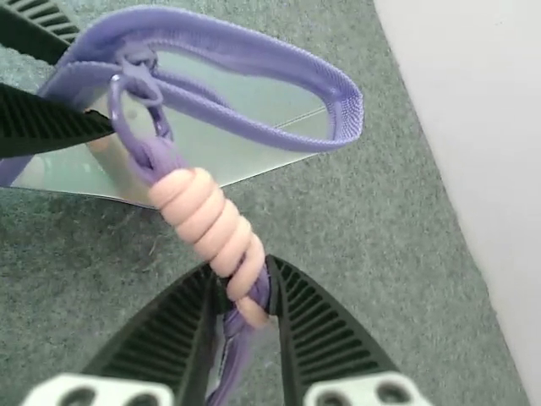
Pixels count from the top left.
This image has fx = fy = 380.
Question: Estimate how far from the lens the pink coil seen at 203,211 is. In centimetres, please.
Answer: I'd estimate 9 cm.

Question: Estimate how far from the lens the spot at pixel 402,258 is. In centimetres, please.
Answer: I'd estimate 45 cm.

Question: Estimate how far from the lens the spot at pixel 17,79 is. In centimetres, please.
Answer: I'd estimate 29 cm.

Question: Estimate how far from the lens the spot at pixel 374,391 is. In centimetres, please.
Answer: I'd estimate 7 cm.

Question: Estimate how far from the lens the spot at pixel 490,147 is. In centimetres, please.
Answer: I'd estimate 45 cm.

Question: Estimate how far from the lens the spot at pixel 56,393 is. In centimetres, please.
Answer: I'd estimate 6 cm.

